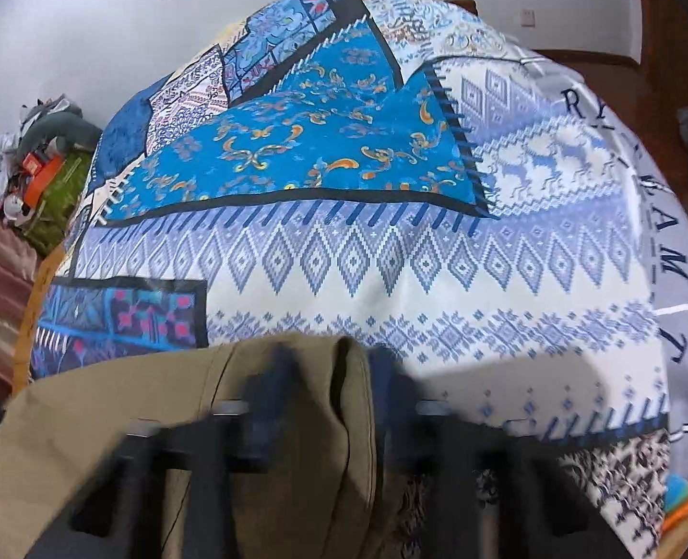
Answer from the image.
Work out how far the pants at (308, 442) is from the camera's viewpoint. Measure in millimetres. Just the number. 87
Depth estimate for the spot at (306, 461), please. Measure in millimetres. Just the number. 83
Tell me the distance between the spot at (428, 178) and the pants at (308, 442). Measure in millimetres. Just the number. 133
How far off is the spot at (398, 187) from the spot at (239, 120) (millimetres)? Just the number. 124
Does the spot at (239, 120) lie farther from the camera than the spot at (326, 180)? Yes
